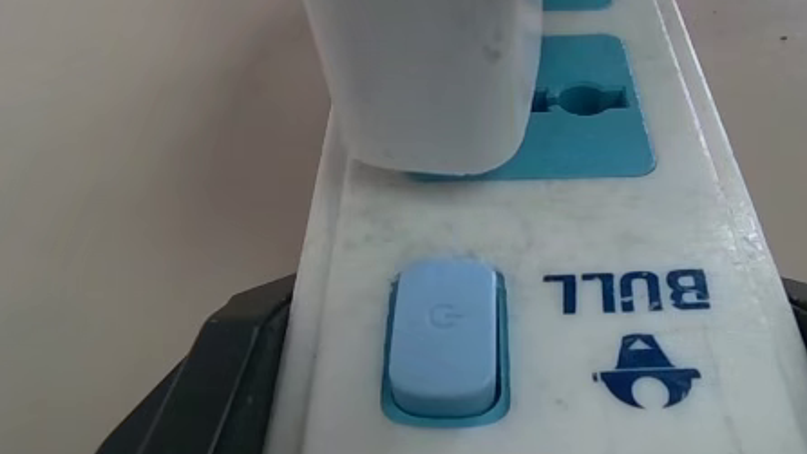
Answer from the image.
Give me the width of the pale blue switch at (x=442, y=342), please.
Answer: 0.4 inches
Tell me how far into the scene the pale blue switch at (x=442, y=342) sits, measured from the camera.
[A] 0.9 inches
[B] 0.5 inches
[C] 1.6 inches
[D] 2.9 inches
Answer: [D]
